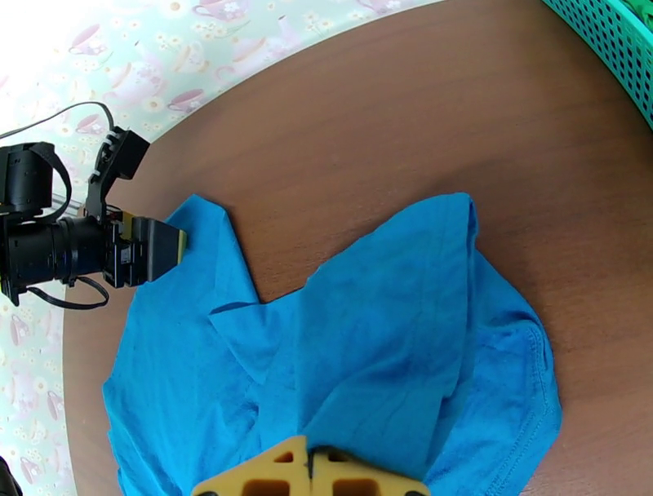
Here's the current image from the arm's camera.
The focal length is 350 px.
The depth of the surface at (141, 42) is 323 millimetres.
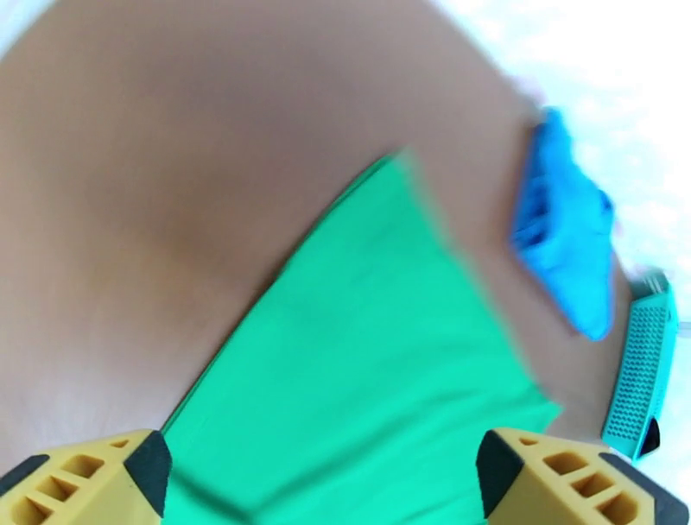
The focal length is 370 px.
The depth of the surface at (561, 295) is 325 millimetres.
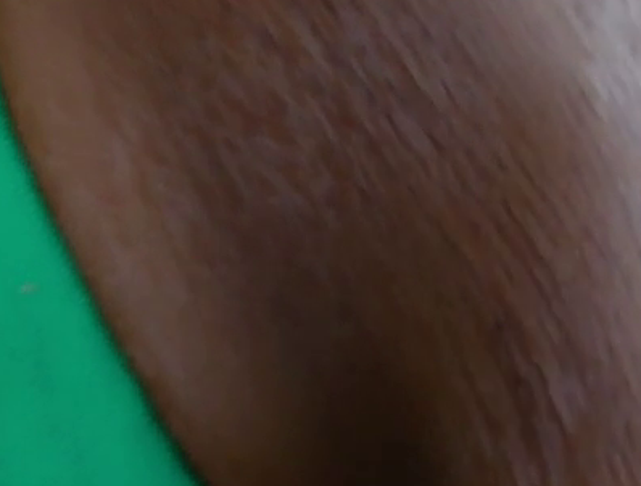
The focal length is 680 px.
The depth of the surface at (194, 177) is 91 millimetres.
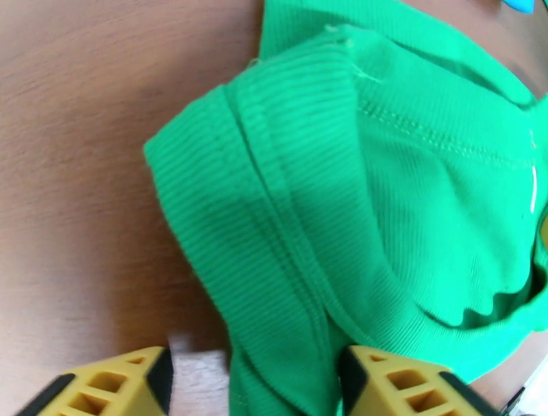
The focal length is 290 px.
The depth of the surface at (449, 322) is 107 millimetres.
